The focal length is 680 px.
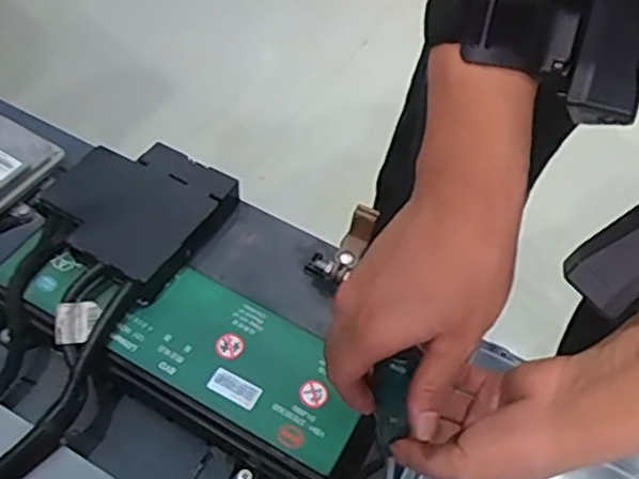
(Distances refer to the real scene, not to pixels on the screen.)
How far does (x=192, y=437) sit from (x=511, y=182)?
405 millimetres

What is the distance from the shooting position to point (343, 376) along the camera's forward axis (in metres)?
0.357

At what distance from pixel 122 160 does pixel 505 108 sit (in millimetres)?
446

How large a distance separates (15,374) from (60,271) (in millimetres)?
99

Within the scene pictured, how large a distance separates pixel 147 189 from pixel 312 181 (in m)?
0.560

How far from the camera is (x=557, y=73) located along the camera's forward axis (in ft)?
1.045

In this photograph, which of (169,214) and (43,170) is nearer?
(169,214)

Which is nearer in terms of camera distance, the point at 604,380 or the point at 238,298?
the point at 604,380

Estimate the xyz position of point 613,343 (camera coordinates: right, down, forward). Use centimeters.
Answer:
(14.6, 5.2, 33.9)

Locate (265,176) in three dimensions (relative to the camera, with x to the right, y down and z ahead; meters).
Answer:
(-0.094, -0.108, 1.186)

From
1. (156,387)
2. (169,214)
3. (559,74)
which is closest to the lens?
(559,74)

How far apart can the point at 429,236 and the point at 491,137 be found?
54mm

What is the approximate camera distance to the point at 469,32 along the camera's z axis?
1.001 feet

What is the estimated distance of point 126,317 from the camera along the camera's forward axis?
0.588 m

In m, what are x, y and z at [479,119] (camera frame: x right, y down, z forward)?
(0.073, -0.055, 0.312)

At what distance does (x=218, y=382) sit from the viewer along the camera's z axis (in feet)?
1.847

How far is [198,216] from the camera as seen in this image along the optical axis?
627mm

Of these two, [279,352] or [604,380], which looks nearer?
[604,380]

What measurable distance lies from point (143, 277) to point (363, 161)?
26.70 inches

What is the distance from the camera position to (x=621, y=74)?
310 millimetres

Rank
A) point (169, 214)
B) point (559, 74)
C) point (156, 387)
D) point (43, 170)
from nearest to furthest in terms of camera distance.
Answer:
point (559, 74) < point (156, 387) < point (169, 214) < point (43, 170)

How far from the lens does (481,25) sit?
30.4 centimetres

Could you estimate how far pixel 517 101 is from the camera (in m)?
0.309
